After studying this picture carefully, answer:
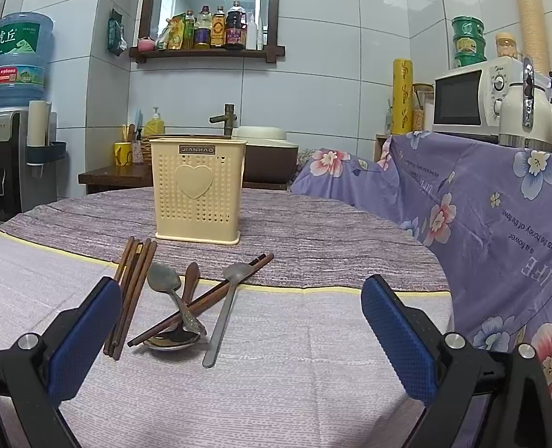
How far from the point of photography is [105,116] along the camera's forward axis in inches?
42.99

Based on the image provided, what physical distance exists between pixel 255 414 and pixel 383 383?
98 millimetres

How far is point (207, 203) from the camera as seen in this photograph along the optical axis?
42.7 centimetres

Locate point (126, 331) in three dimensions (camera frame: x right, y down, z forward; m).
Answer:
(-0.127, 0.098, 0.228)

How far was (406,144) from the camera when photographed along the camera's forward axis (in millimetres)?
1095

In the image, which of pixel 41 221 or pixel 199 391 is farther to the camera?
pixel 41 221

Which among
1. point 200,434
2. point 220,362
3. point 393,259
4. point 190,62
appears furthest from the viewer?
point 190,62

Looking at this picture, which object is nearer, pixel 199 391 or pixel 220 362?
pixel 199 391

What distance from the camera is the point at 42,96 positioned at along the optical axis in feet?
2.759

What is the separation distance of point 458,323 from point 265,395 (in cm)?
63.6

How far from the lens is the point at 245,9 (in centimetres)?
119.4

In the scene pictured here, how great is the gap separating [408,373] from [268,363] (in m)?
0.160

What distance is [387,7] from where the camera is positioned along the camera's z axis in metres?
1.209

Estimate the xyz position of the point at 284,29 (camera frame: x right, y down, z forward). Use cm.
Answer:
(6.3, -94.0, 123.8)

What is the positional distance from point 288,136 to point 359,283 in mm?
1162

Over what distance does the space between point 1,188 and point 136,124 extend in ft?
2.398

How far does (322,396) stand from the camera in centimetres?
18.5

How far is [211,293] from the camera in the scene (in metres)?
0.299

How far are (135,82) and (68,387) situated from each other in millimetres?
1563

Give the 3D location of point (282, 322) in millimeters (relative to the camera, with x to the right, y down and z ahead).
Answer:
(8, 93, 271)

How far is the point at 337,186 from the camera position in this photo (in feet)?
3.155

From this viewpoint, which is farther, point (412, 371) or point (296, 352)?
point (296, 352)

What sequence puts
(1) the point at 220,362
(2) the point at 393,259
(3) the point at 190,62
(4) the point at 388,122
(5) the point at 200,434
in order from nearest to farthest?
(5) the point at 200,434 < (1) the point at 220,362 < (2) the point at 393,259 < (3) the point at 190,62 < (4) the point at 388,122
